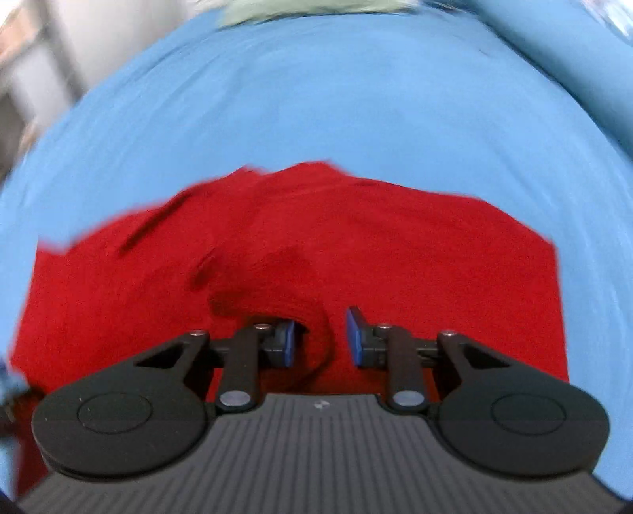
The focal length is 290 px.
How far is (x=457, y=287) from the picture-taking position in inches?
6.84

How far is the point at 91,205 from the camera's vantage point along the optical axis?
1.000 feet

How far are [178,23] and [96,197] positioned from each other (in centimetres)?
132.7

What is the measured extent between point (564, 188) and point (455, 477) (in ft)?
1.17

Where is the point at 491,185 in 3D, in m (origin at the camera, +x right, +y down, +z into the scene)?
(0.179, -0.074, 0.267)

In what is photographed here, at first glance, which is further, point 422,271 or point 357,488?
point 422,271

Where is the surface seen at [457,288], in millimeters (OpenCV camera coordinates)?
(86, 21, 174)

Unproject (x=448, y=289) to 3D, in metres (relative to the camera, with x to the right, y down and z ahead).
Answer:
(0.080, 0.021, 0.174)

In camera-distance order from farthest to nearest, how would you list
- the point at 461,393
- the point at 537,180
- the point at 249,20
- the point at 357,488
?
1. the point at 249,20
2. the point at 537,180
3. the point at 461,393
4. the point at 357,488

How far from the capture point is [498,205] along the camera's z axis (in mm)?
250

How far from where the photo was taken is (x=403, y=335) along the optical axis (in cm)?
9.5

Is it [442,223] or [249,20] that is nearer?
[442,223]

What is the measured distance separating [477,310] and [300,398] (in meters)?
0.14

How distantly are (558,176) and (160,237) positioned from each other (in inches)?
16.85

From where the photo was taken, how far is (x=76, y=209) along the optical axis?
0.999 ft

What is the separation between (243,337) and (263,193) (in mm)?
152

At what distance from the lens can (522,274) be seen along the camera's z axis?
0.17 meters

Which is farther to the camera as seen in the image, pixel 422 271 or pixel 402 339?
pixel 422 271

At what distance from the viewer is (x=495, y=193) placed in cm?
25.9

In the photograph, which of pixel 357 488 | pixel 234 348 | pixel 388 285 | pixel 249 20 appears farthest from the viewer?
pixel 249 20

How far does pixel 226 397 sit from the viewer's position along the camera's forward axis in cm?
6.0

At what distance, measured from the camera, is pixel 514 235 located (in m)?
0.19

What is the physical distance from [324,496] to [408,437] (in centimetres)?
2.1
